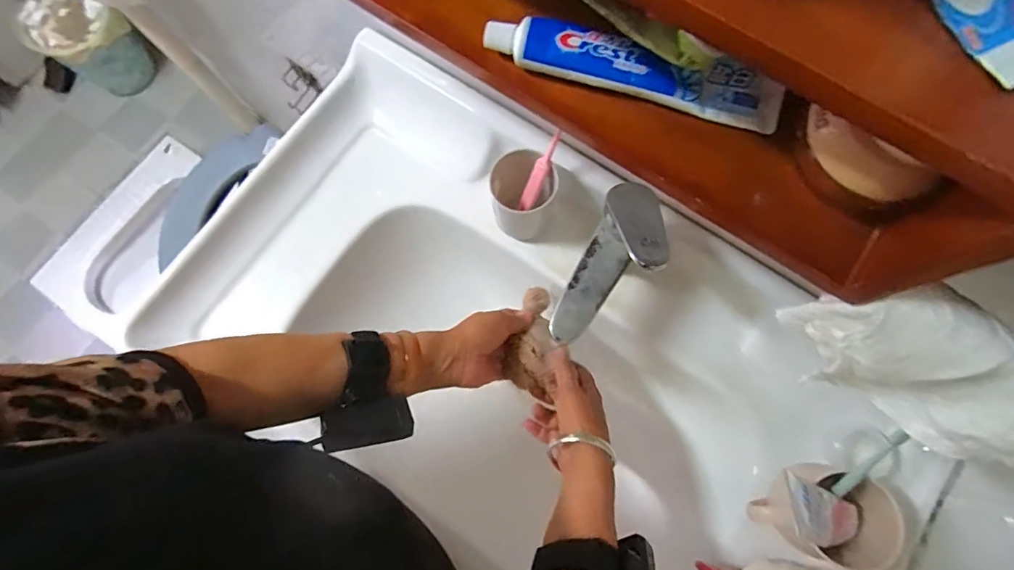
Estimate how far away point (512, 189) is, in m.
0.532
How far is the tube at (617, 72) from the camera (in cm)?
29.7
